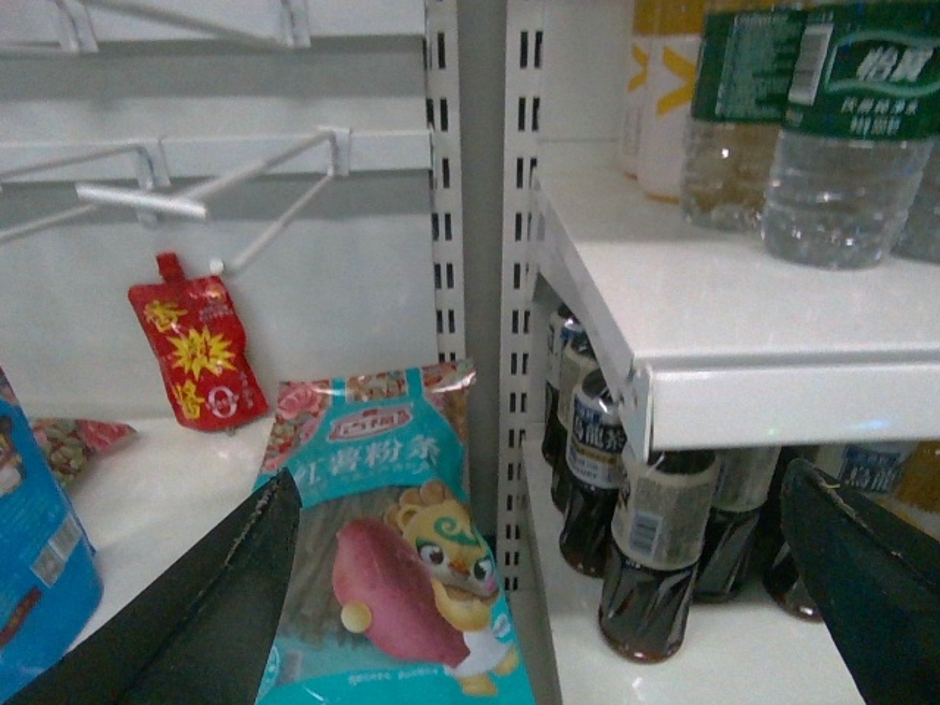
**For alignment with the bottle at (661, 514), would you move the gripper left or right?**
Right.

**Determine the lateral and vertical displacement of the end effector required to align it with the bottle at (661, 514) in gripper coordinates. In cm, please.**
10.0cm to the right, then 18.7cm down.

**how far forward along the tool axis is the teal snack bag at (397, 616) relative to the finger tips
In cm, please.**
Approximately 15.5cm.

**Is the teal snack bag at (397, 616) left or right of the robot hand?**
Left.

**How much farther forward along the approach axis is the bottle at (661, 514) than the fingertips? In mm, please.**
Approximately 185mm.

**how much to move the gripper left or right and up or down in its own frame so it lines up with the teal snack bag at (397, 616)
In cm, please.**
6.0cm to the left, then 24.0cm down.

